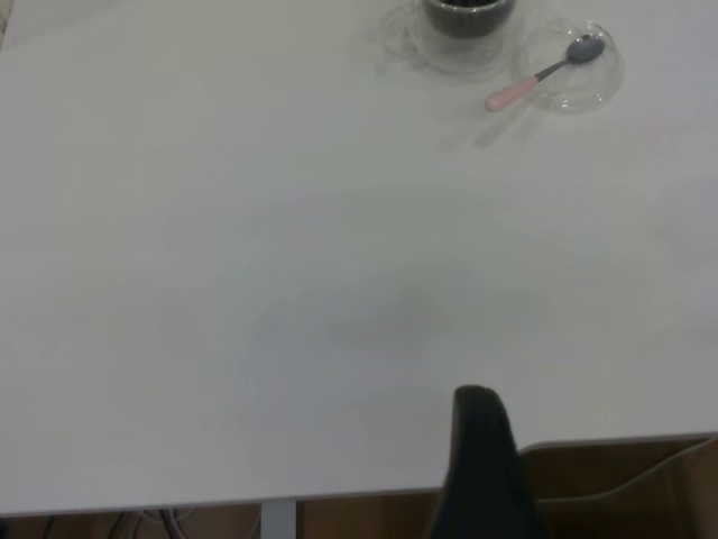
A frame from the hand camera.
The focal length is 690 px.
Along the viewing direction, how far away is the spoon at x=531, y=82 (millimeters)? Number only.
573
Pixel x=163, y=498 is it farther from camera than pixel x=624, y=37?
no
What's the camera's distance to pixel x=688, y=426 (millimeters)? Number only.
453
